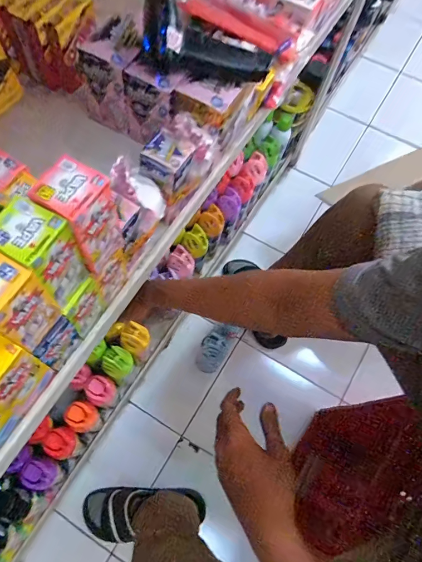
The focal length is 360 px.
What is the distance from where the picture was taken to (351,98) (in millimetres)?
1389

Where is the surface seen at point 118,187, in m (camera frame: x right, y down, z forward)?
(-0.110, -0.103, 0.415)

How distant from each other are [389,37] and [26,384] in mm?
1728

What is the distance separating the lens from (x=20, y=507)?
1.944 feet

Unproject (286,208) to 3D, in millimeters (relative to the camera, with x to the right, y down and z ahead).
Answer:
(219, -209, 1190)

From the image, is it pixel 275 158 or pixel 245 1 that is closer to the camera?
pixel 245 1

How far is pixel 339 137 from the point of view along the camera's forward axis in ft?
4.654

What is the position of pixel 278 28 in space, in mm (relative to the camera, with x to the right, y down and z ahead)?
(89, -359, 595)

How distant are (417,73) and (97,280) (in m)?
1.505

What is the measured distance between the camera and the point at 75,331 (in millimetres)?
386

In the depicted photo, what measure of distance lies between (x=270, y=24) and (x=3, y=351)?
1.941 ft

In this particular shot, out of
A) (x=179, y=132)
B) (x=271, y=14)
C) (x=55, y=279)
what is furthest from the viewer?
(x=271, y=14)

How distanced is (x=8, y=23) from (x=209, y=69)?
0.327 metres

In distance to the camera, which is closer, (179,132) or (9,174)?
(9,174)

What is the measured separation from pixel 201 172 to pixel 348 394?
712 millimetres

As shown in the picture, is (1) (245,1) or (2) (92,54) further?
(1) (245,1)

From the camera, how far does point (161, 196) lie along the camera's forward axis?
462 millimetres

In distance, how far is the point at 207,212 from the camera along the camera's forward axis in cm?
87.1

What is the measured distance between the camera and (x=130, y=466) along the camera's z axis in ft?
2.567

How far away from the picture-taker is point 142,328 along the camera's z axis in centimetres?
74.2

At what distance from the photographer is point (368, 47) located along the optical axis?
1.437 m

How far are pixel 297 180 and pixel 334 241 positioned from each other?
66.2 cm

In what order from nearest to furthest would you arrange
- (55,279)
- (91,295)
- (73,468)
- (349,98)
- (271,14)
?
1. (55,279)
2. (91,295)
3. (271,14)
4. (73,468)
5. (349,98)
